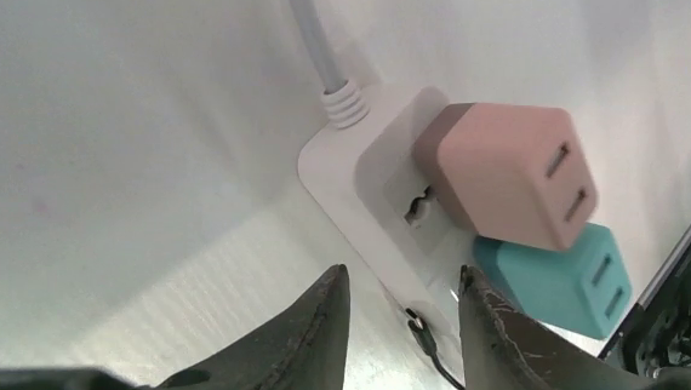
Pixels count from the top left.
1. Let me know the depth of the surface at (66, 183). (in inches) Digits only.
5.6
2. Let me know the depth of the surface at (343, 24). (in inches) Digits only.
7.2
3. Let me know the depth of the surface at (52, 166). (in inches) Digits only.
5.5
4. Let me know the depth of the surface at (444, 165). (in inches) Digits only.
6.2
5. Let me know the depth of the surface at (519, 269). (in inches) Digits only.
6.8
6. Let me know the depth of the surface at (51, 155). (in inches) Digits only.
5.5
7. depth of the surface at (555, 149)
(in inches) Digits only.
5.5
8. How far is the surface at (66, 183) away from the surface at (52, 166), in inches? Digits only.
0.2
